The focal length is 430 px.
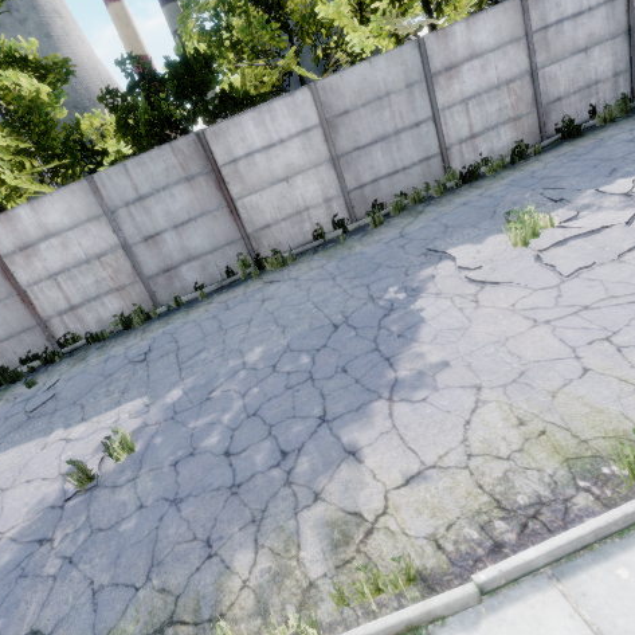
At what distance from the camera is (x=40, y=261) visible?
10160 mm

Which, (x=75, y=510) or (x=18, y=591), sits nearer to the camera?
(x=18, y=591)

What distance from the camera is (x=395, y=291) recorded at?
300 inches

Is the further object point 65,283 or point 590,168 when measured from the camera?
point 65,283

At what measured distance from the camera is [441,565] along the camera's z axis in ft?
11.5

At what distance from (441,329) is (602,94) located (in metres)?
10.7

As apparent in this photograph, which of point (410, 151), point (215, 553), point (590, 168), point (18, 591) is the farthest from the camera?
point (410, 151)

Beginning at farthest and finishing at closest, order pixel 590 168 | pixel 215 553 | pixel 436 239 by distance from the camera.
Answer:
pixel 590 168, pixel 436 239, pixel 215 553

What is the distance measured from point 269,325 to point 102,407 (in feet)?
11.0

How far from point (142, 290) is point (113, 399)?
4.13 meters

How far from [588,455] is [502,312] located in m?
2.50

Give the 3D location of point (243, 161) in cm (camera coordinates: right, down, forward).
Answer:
(-184, -388, 1030)

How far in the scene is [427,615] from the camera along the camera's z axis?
3158mm

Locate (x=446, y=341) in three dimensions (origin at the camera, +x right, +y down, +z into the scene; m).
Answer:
(1.69, 0.30, 5.92)

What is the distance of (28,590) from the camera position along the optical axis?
4.54 metres

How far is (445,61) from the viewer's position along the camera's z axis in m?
10.8

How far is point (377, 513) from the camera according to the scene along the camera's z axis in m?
4.06

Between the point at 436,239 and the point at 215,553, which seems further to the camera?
the point at 436,239

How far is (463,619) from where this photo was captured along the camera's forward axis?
3169 millimetres

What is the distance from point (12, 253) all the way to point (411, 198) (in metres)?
10.2

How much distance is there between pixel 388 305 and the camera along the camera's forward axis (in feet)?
23.9

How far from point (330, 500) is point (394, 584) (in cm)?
106

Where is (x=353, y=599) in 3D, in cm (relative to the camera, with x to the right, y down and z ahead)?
(26, 216, 349)
